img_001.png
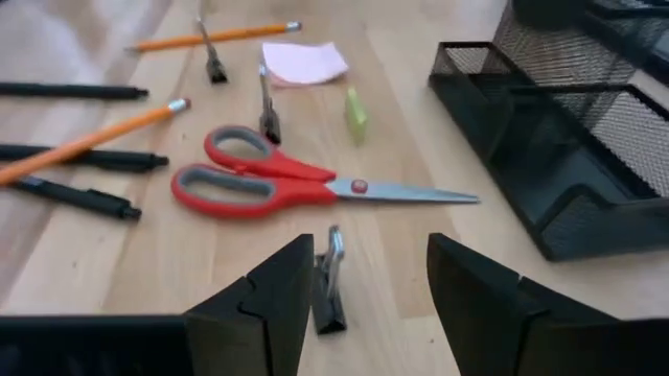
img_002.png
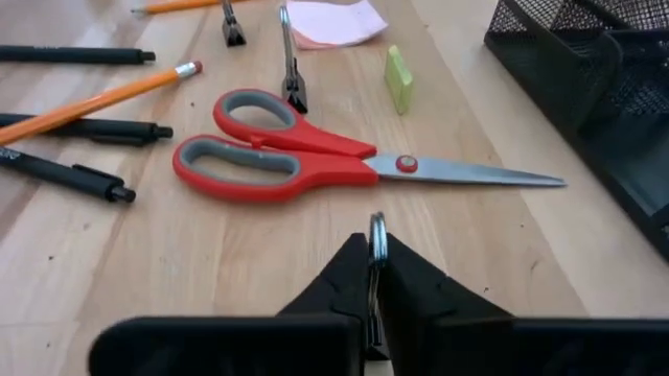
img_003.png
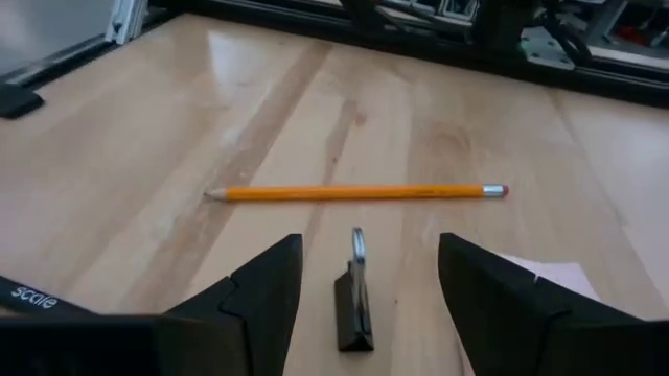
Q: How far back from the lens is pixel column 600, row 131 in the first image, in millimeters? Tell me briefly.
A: Maybe 275 millimetres.
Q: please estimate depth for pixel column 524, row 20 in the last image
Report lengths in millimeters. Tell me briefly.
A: Close to 339 millimetres.
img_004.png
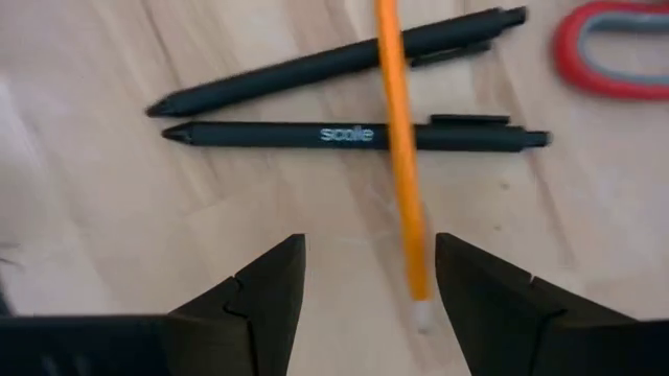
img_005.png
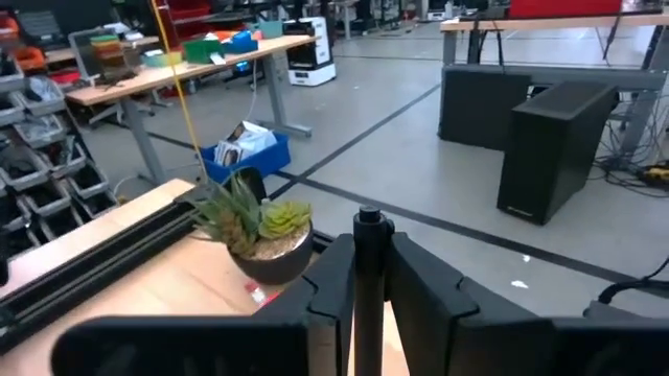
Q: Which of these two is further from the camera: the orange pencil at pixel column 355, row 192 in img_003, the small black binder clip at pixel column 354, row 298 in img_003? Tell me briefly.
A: It would be the orange pencil.
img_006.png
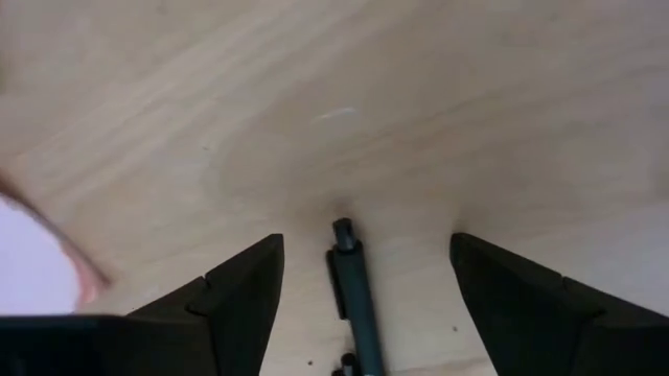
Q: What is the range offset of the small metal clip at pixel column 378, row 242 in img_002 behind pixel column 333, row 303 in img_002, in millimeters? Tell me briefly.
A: It's 33 millimetres deeper.
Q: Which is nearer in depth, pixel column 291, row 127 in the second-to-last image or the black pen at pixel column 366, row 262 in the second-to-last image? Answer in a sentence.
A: The black pen at pixel column 366, row 262 in the second-to-last image is closer to the camera.
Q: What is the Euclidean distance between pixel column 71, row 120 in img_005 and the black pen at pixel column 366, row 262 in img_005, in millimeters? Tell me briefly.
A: Roughly 2053 millimetres.
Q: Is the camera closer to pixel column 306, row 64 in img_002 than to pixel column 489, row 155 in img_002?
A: no
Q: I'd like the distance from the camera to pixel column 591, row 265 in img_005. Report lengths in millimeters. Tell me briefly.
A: Approximately 1361 millimetres.
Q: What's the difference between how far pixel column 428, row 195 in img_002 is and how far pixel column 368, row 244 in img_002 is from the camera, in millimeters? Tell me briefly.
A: Around 67 millimetres, I think.
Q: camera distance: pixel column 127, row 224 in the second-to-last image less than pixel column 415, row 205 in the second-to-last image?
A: yes
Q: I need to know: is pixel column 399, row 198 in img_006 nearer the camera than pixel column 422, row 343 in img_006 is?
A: yes
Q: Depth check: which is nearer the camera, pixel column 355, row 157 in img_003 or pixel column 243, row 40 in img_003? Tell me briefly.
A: Pixel column 355, row 157 in img_003 is the nearer one.
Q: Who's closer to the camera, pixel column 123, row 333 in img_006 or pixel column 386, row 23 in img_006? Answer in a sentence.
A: It looks like pixel column 123, row 333 in img_006 is nearer.
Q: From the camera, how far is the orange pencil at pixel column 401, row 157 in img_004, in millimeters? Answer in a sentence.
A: The orange pencil at pixel column 401, row 157 in img_004 sits about 115 millimetres away.
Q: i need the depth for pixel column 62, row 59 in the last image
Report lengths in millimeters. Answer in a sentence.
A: Pixel column 62, row 59 in the last image sits about 94 millimetres away.
